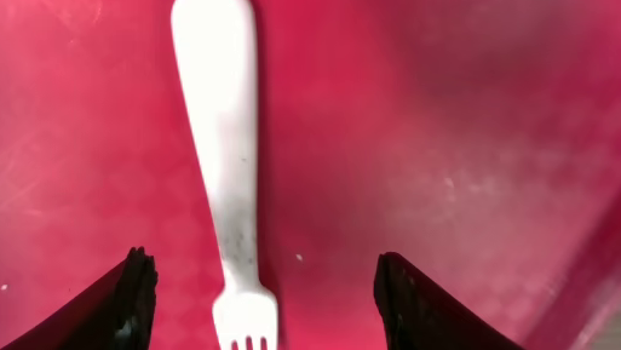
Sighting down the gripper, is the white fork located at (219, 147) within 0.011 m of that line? no
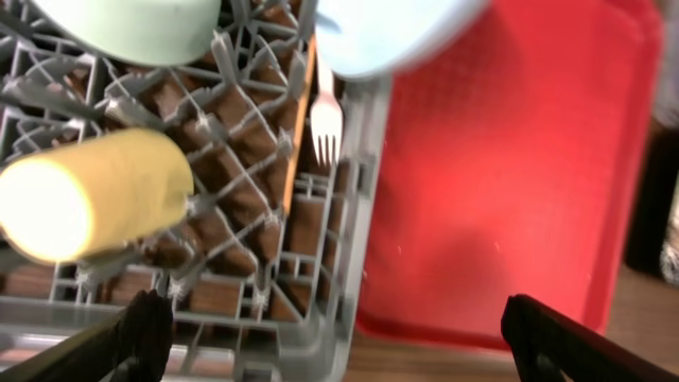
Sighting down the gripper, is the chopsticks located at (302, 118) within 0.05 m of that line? yes
